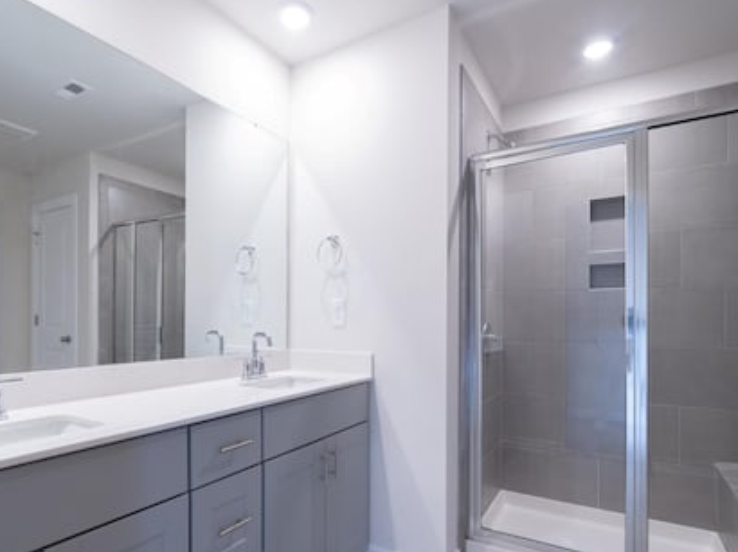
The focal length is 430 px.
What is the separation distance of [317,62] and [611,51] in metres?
1.51

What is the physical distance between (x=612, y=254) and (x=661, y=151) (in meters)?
0.59

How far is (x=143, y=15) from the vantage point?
1741 mm

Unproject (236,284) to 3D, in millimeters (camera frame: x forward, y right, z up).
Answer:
(2146, -657, -61)

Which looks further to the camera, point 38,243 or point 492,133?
point 492,133

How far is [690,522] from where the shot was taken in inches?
84.4

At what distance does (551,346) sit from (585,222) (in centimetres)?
76

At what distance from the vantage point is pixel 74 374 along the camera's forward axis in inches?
57.6

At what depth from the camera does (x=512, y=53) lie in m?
2.40

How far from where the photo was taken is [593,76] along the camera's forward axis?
2.63 m

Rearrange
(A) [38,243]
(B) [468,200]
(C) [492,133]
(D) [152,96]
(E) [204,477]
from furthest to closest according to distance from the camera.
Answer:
(C) [492,133]
(B) [468,200]
(D) [152,96]
(A) [38,243]
(E) [204,477]

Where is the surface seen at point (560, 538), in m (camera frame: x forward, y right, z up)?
(2.06, 0.96, -1.33)

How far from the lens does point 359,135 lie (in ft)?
7.11

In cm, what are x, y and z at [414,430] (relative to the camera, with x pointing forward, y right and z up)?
(188, 21, -71)

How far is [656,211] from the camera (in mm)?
2460

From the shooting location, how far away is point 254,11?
6.74ft

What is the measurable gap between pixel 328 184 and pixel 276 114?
0.48 metres

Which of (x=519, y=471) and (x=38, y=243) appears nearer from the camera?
(x=38, y=243)

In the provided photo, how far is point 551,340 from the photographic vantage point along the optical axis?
103 inches

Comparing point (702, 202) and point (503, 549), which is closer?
point (503, 549)

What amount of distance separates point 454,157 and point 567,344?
135cm

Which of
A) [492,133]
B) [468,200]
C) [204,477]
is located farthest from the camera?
[492,133]

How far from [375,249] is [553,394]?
58.0 inches
